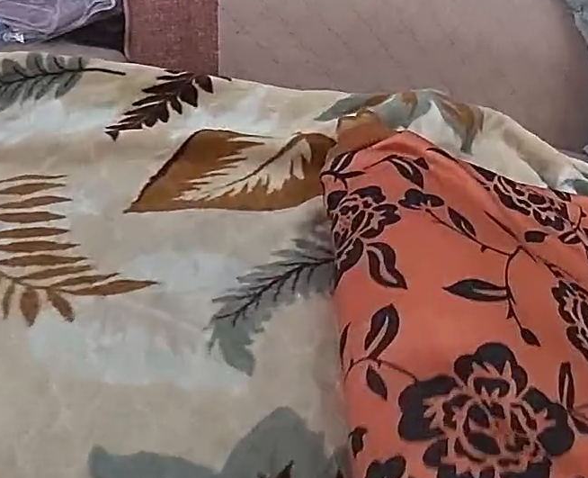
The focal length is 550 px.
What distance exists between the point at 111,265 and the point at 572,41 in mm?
568

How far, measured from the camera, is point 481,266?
273 millimetres

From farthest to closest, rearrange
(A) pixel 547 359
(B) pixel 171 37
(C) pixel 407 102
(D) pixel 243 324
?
(B) pixel 171 37, (C) pixel 407 102, (D) pixel 243 324, (A) pixel 547 359

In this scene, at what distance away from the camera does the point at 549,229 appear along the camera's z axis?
0.349 metres

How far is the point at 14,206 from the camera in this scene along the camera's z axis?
1.125 ft

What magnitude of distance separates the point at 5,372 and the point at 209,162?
22.4 centimetres

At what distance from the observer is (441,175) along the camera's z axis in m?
0.339

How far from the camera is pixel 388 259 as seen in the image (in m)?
0.281

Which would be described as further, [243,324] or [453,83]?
[453,83]

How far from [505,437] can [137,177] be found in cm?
29.9

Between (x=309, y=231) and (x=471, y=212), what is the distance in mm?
108

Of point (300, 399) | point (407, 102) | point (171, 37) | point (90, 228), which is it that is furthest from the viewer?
point (171, 37)

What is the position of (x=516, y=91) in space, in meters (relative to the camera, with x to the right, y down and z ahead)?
(0.261, -0.176, 0.591)

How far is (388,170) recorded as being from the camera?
1.091 feet

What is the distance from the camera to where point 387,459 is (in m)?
0.198

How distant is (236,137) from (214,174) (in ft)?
0.117

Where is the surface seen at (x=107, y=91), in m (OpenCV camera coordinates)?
(-0.157, -0.134, 0.456)

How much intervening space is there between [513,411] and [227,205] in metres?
0.233

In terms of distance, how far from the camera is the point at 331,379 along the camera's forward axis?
0.277m

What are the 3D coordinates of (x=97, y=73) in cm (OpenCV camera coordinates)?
(-16.6, -15.2, 45.4)

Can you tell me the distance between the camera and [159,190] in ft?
1.245

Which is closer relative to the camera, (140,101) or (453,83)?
(140,101)

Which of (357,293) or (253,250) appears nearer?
(357,293)
